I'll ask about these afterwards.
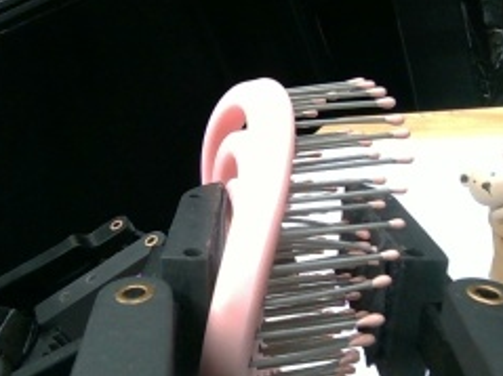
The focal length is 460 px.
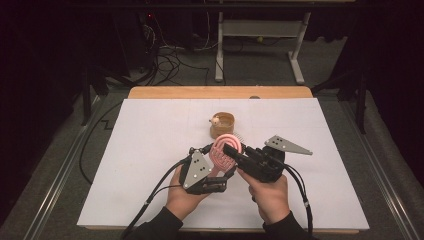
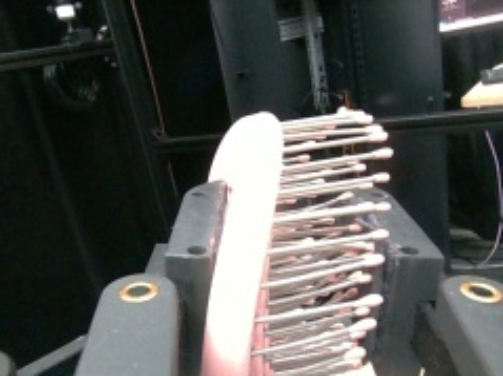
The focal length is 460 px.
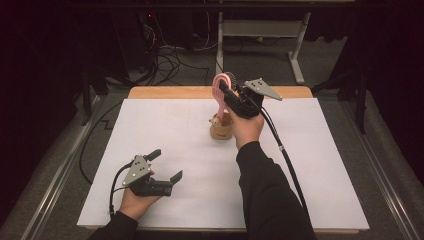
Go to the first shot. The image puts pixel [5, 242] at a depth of 3.6 ft.
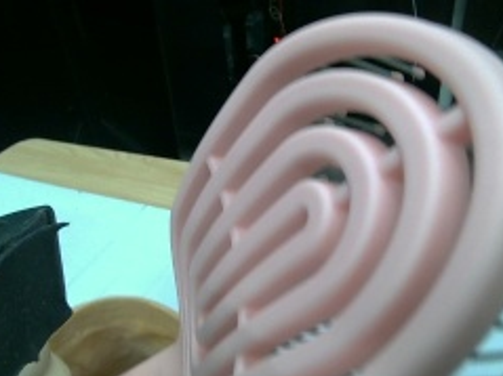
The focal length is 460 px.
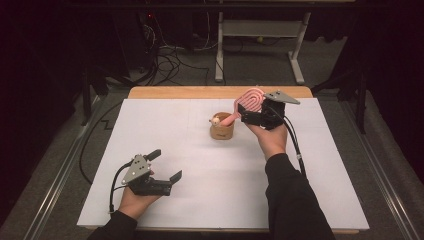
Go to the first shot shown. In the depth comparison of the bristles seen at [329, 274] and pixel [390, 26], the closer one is the bristles seen at [329, 274].
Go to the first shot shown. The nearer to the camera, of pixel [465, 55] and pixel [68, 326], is pixel [68, 326].
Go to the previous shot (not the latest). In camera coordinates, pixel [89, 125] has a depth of 4.8 ft.
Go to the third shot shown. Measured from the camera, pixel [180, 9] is 4.2 ft away.
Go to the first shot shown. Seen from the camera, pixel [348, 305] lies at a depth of 0.3 ft.
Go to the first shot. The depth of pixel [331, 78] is 5.1 ft.
